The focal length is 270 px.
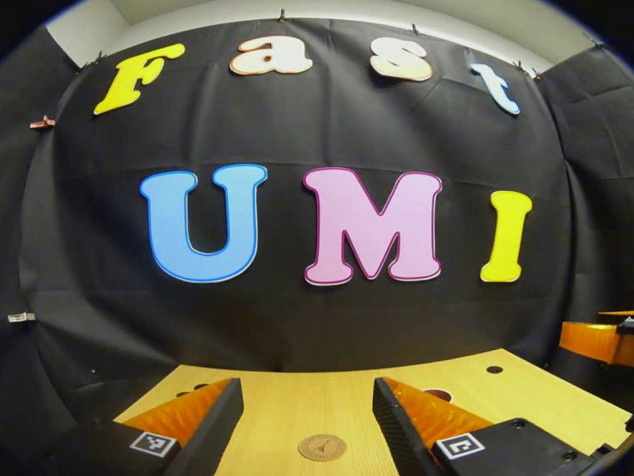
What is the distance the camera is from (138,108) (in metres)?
0.585

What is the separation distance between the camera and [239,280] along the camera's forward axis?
0.629 metres

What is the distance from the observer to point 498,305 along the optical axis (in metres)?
0.665

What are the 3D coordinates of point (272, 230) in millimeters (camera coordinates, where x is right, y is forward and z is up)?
(-106, 628, 22)

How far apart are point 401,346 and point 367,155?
593 millimetres

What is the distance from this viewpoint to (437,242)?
25.59 inches

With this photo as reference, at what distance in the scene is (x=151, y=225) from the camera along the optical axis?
0.586 meters

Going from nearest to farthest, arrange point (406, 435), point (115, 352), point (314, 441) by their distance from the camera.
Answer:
point (406, 435), point (314, 441), point (115, 352)

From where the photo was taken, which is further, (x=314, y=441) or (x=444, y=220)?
(x=444, y=220)

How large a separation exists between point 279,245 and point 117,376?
2.293 ft

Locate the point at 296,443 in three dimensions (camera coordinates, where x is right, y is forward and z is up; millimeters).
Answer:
(-37, 361, -438)

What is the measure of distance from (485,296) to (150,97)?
1.214 meters

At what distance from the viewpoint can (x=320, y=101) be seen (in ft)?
2.084

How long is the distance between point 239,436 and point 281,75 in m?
1.012

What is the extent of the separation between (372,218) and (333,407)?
1.708 ft

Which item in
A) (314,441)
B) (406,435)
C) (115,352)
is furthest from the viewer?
(115,352)

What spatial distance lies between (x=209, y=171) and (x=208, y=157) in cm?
4.6

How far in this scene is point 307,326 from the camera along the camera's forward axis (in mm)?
656

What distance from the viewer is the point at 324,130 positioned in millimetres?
635

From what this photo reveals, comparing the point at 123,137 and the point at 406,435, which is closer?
the point at 406,435

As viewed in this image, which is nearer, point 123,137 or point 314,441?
point 314,441

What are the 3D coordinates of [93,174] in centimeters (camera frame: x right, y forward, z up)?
(-66.4, 57.5, 24.3)

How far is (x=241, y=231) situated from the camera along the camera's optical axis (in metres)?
0.610
